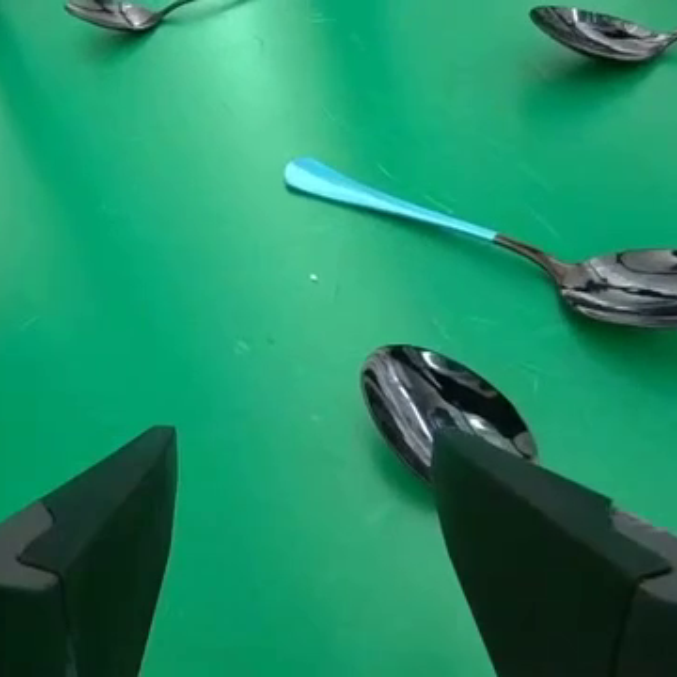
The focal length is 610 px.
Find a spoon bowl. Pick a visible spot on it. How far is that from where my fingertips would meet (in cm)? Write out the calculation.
Where the fingertips would meet: pixel (308, 446), depth: about 10.9 cm
Spoon bowl: pixel (444, 403), depth: about 18.9 cm
Ahead = object depth - fingertip depth = 18.9 - 10.9 = 8.0 cm
Right of the fingertips: about 5.0 cm
Down from the fingertips: about 0.0 cm
Straight-line distance = sqrt(ahead^2 + right^2 + down^2) = sqrt(8.0^2 + 5.0^2 + 0.0^2) = 9.4 cm
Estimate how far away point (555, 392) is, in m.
0.21
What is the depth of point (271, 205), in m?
0.30
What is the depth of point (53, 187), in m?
0.35
